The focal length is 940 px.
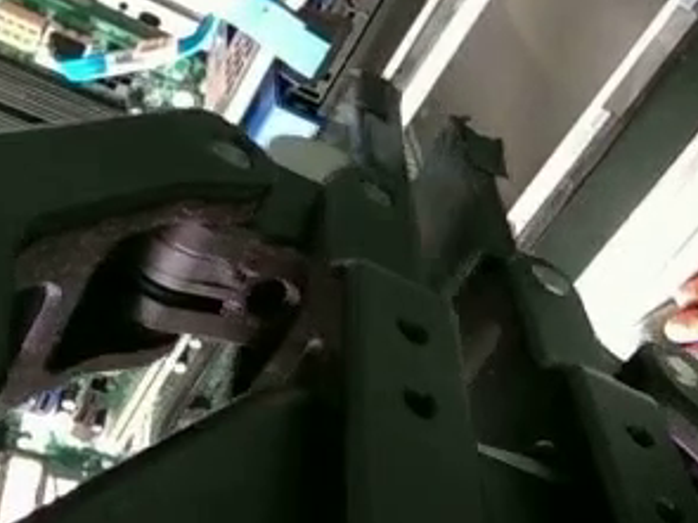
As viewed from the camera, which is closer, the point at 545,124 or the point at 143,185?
the point at 143,185

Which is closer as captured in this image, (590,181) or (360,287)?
(360,287)

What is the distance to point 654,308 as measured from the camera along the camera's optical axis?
0.512m

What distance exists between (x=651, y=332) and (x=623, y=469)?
0.449 m

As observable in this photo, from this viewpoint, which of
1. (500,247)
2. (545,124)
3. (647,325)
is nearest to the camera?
(500,247)

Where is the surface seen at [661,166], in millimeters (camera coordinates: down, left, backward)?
(-25, -82, -242)

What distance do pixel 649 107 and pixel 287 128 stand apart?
0.302ft

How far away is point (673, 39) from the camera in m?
0.227

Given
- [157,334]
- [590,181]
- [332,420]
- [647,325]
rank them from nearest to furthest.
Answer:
[332,420], [157,334], [590,181], [647,325]

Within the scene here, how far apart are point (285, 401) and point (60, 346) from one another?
2.6 cm

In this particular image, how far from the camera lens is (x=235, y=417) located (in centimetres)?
8.4

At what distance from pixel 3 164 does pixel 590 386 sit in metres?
0.063

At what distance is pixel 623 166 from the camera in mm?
241

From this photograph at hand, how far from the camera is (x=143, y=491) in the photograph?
0.238 ft

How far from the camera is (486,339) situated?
0.408ft

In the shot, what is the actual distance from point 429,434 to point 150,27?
12.90 inches

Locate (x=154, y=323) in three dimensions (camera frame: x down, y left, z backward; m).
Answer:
(0.007, 0.022, -0.108)

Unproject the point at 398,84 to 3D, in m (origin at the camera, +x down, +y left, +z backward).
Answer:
(-0.047, -0.013, -0.247)

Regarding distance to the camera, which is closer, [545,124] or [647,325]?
[545,124]

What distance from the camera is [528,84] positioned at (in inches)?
12.61

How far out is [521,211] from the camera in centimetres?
25.4

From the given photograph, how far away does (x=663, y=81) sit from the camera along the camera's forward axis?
0.748 ft

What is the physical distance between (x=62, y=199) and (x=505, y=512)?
0.051 m
